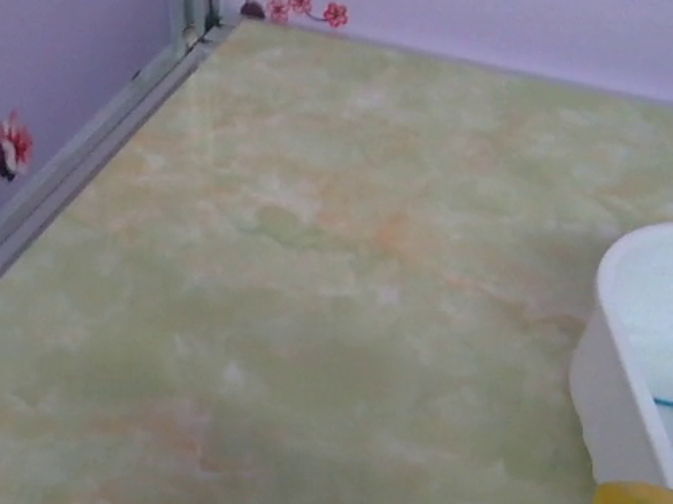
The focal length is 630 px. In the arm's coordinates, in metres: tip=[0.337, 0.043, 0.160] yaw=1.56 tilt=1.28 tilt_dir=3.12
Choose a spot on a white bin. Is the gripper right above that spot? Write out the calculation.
White bin: pixel (651, 326)
Going straight down, the gripper lands: below the picture
Gap right in the picture ~ 0.170 m
Gap up in the picture ~ 0.136 m
Picture right, in the arm's axes = (cos(yaw), sin(yaw)) = (cos(1.56), sin(1.56)) = (0.011, 1.000)
Picture up, in the arm's axes = (-sin(yaw), cos(yaw)) = (-1.000, 0.011)
Move = gap right * picture right + gap up * picture up = 0.170 * (0.011, 1.000) + 0.136 * (-1.000, 0.011) = (-0.134, 0.171) m
New position = tip + move = (0.337, 0.043) + (-0.134, 0.171) = (0.203, 0.214) m
Length of the move = sqrt((-0.134)**2 + 0.171**2) = 0.217 m
Lined up (within 0.02 m)? 0.217 >= 0.02, so no
